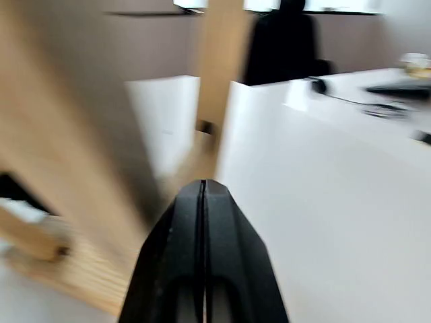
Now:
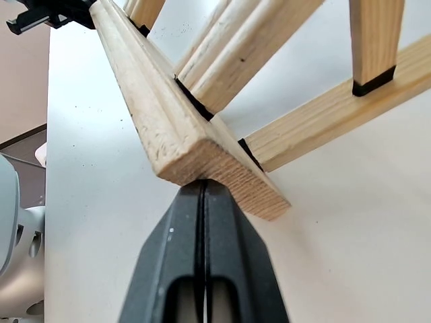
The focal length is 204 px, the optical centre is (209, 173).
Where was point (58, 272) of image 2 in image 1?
out of view
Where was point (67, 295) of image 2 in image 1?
out of view
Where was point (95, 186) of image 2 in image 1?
out of view
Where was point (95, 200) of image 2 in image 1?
out of view
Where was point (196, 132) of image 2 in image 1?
moved
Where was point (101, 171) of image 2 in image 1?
out of view
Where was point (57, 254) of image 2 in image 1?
out of view
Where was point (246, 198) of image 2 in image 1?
out of view
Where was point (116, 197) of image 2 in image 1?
out of view
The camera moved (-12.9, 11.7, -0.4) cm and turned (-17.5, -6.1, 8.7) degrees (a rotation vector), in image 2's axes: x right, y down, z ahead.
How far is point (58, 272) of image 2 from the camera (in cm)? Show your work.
In image 1: out of view, so can't triangulate
Estimated depth ≈ 19.9 cm
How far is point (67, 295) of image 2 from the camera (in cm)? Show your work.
In image 1: out of view, so can't triangulate
Estimated depth ≈ 18.5 cm
